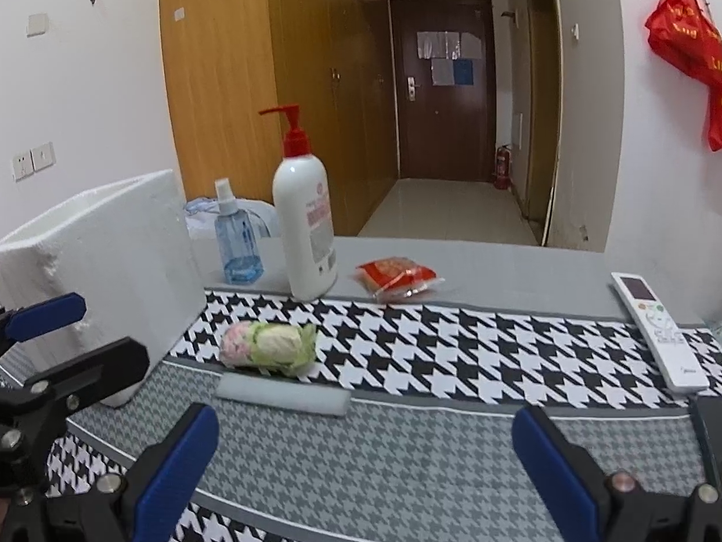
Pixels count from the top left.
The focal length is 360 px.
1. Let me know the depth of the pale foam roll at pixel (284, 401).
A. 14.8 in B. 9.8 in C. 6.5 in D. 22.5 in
B. 9.8 in
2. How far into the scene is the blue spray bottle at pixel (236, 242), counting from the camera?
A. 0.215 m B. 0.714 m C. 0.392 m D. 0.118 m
C. 0.392 m
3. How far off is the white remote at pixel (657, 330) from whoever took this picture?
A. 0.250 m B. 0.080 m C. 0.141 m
A. 0.250 m
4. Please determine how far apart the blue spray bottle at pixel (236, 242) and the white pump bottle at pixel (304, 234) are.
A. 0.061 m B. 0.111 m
B. 0.111 m
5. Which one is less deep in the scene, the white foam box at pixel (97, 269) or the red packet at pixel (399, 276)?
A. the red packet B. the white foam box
B. the white foam box
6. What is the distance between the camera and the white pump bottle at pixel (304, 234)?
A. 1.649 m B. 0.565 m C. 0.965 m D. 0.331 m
D. 0.331 m
